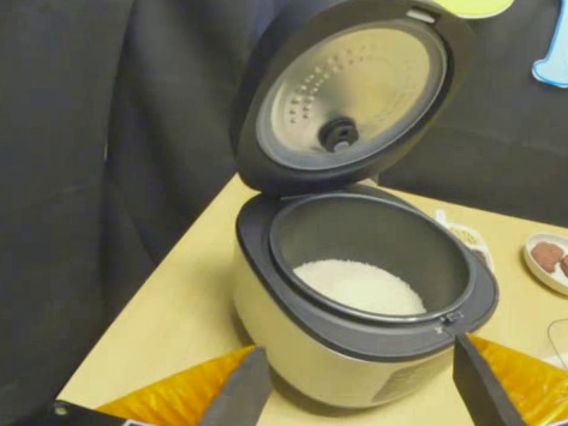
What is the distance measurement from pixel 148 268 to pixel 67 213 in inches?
16.66

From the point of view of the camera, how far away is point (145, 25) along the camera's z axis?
2.436 ft

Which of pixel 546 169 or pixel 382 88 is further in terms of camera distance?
pixel 546 169

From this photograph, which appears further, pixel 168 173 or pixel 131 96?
pixel 168 173

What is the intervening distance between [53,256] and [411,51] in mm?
812

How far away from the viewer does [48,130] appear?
643mm

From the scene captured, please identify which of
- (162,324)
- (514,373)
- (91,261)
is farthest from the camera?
(91,261)

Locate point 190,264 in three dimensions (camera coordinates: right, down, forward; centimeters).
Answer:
(-14.8, 9.3, 58.4)

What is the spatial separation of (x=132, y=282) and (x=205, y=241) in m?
0.568

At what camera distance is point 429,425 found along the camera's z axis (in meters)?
0.370

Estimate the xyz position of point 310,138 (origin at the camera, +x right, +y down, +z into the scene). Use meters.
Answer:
(0.028, -0.092, 0.414)

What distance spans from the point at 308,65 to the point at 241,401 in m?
0.297

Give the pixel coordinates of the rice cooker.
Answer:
[358,301]

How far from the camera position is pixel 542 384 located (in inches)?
3.47

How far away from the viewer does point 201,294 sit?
0.535 m

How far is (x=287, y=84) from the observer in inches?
12.91

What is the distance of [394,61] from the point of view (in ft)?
1.143

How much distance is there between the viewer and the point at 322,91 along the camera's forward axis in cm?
36.0
